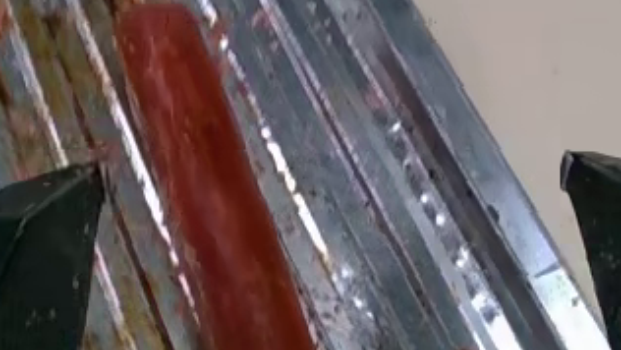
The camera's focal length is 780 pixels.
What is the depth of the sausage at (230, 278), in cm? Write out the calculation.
Actual size ≈ 1.7 cm
Endpoints: (193, 290), (287, 262)
Size in the image = √((287 - 193)² + (290 - 262)²) = 98 px
Distance from the camera = focal length × actual size / size in the image = 780 × 1.7 / 98 = 13.5 cm
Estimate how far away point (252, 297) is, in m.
0.130
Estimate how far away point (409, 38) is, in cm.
16.2
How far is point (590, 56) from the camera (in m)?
0.179
